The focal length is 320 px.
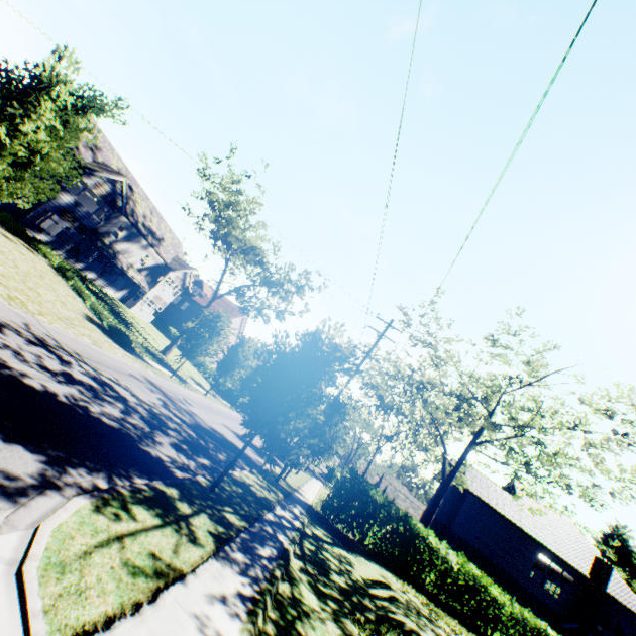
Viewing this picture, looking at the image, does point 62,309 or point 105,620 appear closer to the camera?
point 105,620

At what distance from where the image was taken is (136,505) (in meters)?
6.04

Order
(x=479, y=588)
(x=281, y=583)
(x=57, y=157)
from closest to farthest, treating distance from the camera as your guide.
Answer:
(x=281, y=583) < (x=57, y=157) < (x=479, y=588)

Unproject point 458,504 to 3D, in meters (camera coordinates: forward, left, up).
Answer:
(27.40, -11.96, -15.86)

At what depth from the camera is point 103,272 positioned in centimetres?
3385

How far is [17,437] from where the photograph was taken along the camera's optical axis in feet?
18.0

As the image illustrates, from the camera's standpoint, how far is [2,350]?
797 centimetres

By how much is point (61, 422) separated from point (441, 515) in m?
29.5

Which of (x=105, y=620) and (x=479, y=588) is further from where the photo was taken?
(x=479, y=588)

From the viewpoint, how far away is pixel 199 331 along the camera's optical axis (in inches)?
998

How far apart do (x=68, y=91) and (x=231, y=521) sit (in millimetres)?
13302

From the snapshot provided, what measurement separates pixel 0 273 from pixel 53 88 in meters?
9.70

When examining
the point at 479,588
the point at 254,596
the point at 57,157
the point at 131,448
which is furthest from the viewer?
the point at 479,588

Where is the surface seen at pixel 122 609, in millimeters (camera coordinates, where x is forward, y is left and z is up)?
(3878, 2344, -3498)

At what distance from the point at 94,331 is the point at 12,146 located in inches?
471

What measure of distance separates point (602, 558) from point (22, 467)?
36416mm

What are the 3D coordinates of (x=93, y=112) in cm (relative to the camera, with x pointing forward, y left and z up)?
(1006, 698, 637)

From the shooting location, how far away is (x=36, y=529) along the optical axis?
13.3 ft

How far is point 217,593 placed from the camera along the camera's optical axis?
5.47m

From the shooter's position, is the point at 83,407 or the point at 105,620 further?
the point at 83,407

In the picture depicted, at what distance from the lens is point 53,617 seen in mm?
3229

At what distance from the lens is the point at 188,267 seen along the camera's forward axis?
42.2 metres

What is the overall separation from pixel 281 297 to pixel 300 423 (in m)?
28.6
